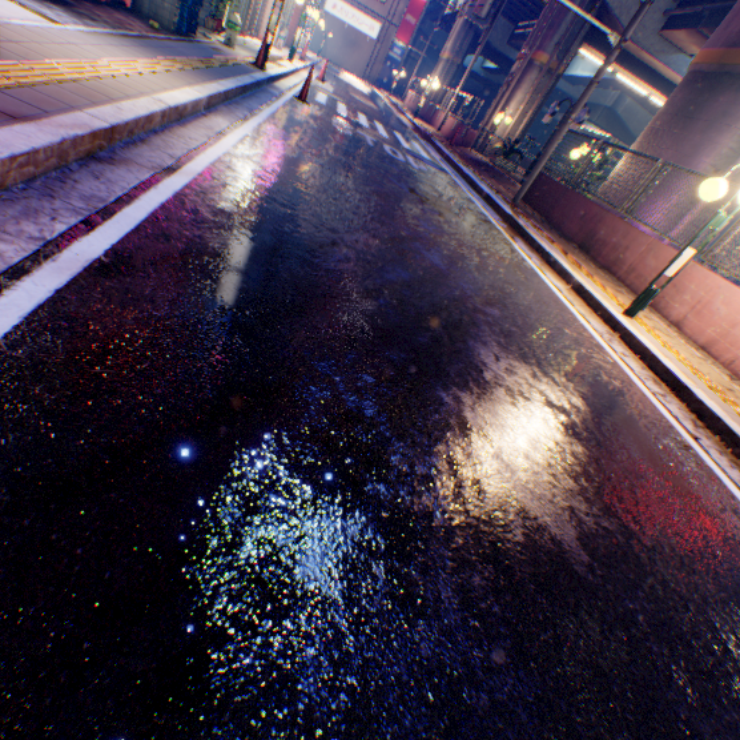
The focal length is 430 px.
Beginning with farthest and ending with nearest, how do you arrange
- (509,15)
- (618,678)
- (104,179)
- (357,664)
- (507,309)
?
(509,15), (507,309), (104,179), (618,678), (357,664)

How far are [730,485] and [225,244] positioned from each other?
4630mm

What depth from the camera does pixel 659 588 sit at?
7.57 feet

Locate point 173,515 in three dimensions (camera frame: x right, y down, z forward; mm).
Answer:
(-650, 479, 1393)

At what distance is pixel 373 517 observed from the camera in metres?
1.78

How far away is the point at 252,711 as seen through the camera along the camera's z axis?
1.12m

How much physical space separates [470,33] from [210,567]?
154 ft

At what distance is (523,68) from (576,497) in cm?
2466

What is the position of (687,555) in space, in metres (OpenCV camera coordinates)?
(1.89, 1.10, 2.68)

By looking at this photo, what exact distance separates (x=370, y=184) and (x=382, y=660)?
6655mm

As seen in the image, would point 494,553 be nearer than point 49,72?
Yes

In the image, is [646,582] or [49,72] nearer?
[646,582]

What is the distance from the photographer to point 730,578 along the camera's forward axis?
2.70 metres

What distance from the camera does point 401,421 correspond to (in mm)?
2363

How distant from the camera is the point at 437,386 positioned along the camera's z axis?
2832mm

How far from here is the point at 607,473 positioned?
3.00 metres

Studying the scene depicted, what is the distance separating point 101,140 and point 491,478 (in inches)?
142

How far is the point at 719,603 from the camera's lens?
8.06 feet

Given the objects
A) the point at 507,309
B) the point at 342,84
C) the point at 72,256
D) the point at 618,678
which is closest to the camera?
the point at 618,678

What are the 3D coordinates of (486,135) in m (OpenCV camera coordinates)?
(6.20, -12.61, 22.72)

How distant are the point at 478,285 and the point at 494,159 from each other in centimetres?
1818

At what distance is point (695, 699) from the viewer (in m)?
1.86

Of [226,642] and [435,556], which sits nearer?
[226,642]
